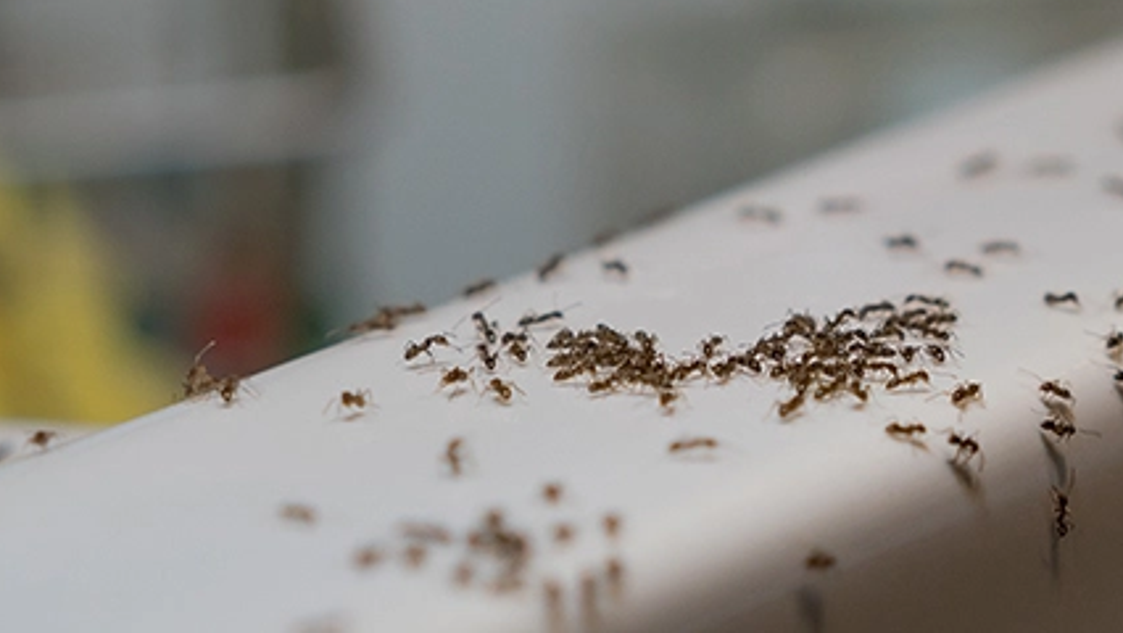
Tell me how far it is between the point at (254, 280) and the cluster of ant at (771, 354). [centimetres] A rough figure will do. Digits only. 39
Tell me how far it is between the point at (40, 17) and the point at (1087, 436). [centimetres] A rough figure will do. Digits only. 55
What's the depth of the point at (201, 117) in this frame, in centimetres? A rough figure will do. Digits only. 65
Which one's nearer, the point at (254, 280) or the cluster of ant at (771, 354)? cluster of ant at (771, 354)
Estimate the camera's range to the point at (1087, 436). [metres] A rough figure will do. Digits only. 0.27
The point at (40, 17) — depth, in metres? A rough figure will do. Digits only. 0.80
